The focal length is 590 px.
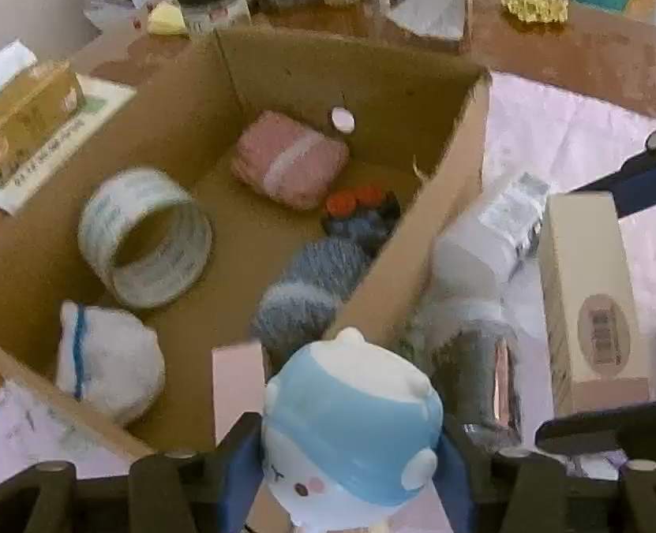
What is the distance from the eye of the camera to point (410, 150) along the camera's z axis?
426mm

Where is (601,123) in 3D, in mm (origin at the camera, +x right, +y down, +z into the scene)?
(229, -123, 448)

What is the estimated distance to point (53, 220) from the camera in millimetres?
348

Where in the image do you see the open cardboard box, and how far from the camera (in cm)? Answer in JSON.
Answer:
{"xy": [420, 231], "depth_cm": 29.2}

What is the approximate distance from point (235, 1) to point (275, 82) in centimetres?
19.8

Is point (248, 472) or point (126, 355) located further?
point (126, 355)

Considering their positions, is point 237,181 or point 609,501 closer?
point 609,501

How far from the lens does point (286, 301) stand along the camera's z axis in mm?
329

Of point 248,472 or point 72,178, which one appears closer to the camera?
point 248,472

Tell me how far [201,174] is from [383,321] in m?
0.244

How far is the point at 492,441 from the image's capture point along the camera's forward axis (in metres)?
0.267

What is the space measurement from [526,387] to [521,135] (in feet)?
0.736

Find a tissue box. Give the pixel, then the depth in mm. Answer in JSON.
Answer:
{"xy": [17, 124], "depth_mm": 480}

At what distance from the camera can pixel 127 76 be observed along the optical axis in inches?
24.17

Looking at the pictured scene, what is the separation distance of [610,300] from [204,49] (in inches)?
14.15

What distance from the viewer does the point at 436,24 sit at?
53.5cm

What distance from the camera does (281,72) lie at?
1.414 ft

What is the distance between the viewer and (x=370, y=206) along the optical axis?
38.5 cm

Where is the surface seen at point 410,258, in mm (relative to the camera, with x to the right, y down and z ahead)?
(41, -4, 292)

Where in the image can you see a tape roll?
(144,239)

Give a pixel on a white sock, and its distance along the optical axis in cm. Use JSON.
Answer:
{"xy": [108, 361], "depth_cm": 31.8}
